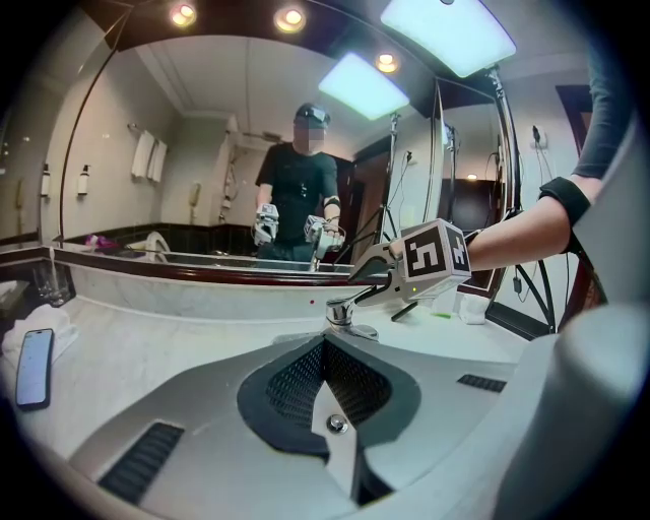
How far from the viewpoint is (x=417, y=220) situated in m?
0.865

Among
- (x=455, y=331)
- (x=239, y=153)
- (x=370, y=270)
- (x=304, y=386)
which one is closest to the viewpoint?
(x=304, y=386)

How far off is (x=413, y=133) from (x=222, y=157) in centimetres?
182.0

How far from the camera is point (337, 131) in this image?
1.556 metres

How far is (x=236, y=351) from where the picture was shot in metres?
0.246

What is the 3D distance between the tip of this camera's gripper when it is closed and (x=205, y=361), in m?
0.267

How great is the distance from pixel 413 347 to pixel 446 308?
304 millimetres

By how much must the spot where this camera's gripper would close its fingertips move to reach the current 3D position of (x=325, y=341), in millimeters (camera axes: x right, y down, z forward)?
(-6, 4, -12)

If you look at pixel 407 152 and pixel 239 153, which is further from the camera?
pixel 239 153

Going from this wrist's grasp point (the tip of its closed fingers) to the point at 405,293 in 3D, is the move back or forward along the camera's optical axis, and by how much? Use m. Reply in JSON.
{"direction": "forward", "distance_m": 0.088}

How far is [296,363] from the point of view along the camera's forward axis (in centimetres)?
7.3

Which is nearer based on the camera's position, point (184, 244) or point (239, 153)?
point (184, 244)

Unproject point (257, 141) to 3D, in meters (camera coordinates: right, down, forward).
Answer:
(-0.796, -1.439, 1.547)

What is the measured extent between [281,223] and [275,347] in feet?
3.081

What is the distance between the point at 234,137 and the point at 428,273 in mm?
2206

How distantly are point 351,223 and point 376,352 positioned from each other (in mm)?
2221

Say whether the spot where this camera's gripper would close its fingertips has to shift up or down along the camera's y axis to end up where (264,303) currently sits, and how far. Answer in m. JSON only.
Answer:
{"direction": "down", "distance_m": 0.054}

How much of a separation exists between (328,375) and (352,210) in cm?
221.4

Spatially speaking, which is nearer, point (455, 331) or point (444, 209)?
point (455, 331)

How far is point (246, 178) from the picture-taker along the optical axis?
1788 millimetres

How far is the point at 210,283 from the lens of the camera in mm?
285

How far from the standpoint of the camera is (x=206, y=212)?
52.16 inches

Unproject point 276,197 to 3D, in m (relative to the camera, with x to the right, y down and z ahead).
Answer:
(-0.287, -0.384, 0.916)

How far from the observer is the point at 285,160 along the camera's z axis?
0.872m

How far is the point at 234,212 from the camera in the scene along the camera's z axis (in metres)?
1.840

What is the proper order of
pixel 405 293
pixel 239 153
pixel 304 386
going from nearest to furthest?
1. pixel 304 386
2. pixel 405 293
3. pixel 239 153

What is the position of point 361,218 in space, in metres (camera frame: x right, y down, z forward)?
(0.560, -0.567, 2.139)
